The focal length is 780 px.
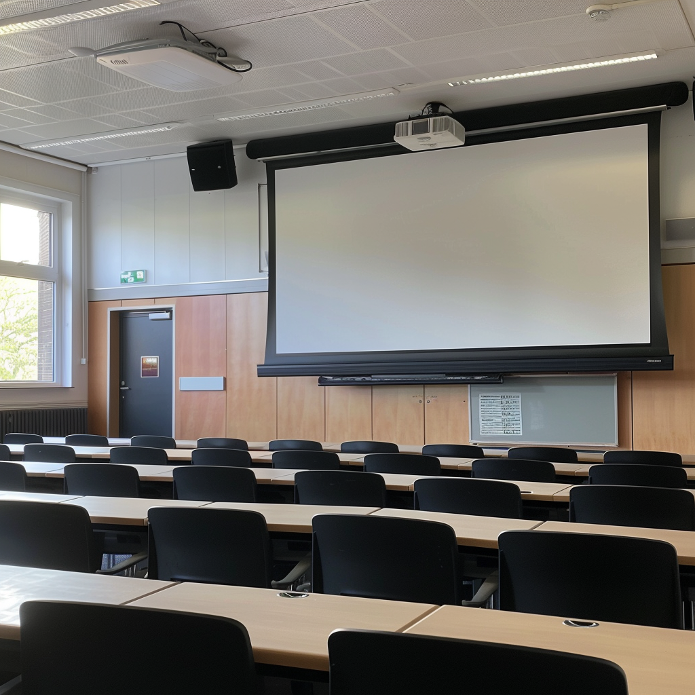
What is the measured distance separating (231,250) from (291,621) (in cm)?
848

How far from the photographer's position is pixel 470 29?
624 centimetres

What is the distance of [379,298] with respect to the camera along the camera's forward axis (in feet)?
28.7

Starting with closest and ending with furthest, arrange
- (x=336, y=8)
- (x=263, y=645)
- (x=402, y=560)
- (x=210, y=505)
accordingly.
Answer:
(x=263, y=645), (x=402, y=560), (x=210, y=505), (x=336, y=8)

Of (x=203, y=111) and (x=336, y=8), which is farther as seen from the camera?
(x=203, y=111)

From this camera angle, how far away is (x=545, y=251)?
7.98 metres

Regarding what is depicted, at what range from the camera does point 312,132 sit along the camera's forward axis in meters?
9.09

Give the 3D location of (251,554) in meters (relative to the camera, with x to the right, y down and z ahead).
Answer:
(-0.34, 0.73, 2.74)

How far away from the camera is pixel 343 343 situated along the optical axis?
8906mm

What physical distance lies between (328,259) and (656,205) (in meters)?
3.58

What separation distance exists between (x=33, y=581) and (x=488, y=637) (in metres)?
1.23

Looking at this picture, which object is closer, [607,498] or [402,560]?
[402,560]

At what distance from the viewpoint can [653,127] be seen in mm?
7551

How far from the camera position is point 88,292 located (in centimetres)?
1091

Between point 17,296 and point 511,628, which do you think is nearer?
point 511,628

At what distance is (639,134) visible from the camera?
25.0 feet

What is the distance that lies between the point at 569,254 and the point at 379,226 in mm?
2124

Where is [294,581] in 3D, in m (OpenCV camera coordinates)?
(-0.22, 0.99, 3.29)

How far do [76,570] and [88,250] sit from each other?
8.77 meters

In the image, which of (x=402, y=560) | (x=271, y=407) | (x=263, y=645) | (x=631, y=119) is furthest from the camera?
(x=271, y=407)

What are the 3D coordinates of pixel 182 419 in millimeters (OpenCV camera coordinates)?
(-2163, 937, 10211)

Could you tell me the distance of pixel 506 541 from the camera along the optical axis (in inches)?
91.2

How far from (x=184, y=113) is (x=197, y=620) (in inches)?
303
